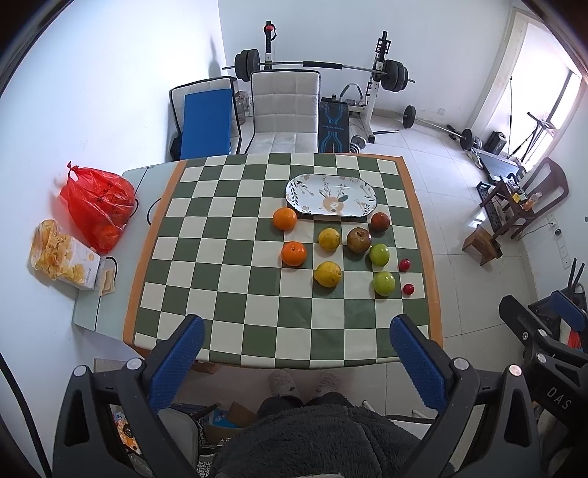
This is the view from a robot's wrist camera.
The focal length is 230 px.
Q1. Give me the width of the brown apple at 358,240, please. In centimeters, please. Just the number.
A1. 6.4

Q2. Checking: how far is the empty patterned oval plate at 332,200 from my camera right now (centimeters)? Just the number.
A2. 64.4

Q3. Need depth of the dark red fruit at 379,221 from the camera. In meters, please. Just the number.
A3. 0.571

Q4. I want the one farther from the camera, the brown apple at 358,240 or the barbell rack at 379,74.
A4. barbell rack

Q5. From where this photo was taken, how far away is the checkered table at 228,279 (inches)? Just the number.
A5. 21.3

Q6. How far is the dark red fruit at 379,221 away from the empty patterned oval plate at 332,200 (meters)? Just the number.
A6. 0.155

